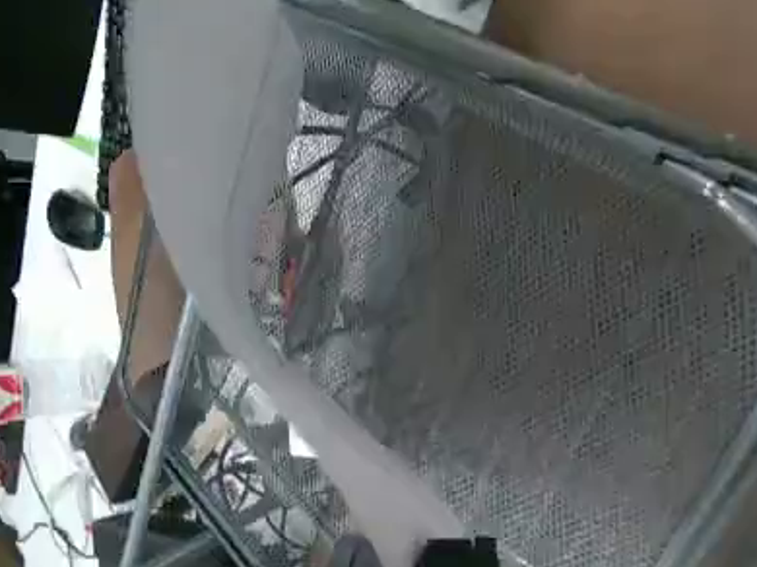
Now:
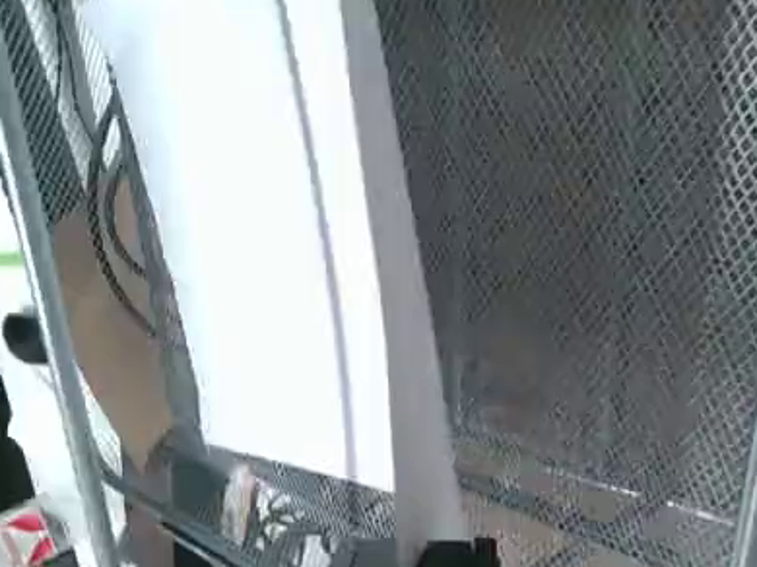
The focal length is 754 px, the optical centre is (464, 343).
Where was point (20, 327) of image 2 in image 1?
[65, 205]
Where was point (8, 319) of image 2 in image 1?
[57, 194]
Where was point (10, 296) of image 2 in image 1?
[69, 176]
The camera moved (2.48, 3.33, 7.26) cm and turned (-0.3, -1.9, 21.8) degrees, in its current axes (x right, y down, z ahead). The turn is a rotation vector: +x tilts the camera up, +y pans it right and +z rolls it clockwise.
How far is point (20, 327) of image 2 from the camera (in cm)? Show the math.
Same point in image 1: (65, 205)
Lens distortion: small
With the camera's turn undone = (65, 205) rotated by (0.3, 1.9, -21.8) degrees = (73, 354)
Disparity in x = 73 − 20 = 53 px
Pixels from centre = 73 − 464 = -391 px
Depth = (focal length × move right − pixels from centre × move ahead) ÷ disparity = (754 × 2.48 − (-391) × 7.26) ÷ 53 = (1869.92 − (-2838.66)) ÷ 53 = 4708.58 ÷ 53 = 88.8 cm
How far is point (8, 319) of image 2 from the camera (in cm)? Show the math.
Same point in image 1: (57, 194)
Lens distortion: small
With the camera's turn undone = (57, 194) rotated by (0.3, 1.9, -21.8) degrees = (62, 347)
Disparity in x = 62 − 8 = 54 px
Pixels from centre = 62 − 464 = -402 px
Depth = (focal length × move right − pixels from centre × move ahead) ÷ disparity = (754 × 2.48 − (-402) × 7.26) ÷ 54 = (1869.92 − (-2918.52)) ÷ 54 = 4788.44 ÷ 54 = 88.7 cm
